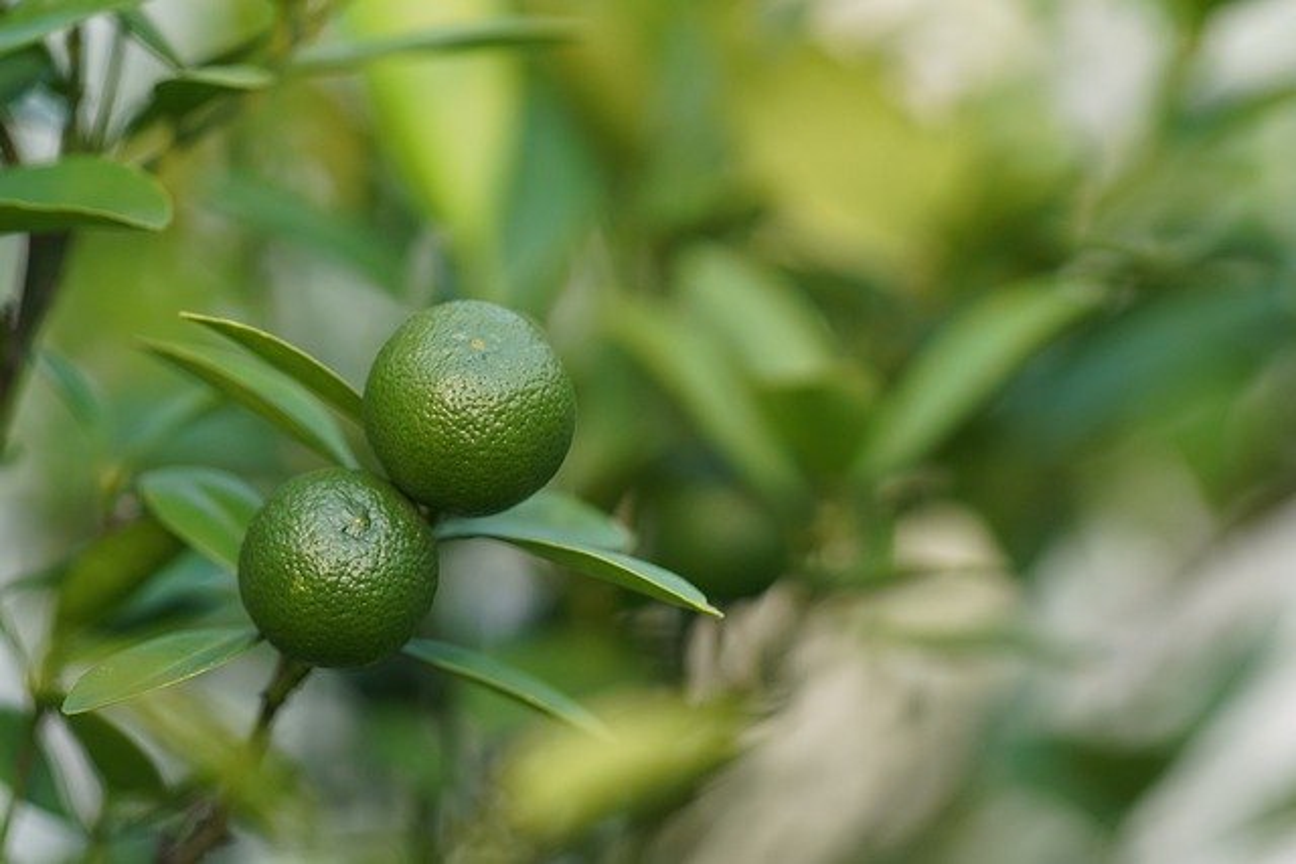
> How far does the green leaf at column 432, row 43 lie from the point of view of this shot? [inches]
The depth is 18.1 inches.
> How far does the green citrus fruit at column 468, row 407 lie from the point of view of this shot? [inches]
The depth is 15.9 inches.
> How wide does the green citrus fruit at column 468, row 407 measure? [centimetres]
About 3.0 centimetres.
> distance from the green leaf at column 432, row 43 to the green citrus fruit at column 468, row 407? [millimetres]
About 81 millimetres, straight-line.
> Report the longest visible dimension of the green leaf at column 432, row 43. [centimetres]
close to 4.6 centimetres
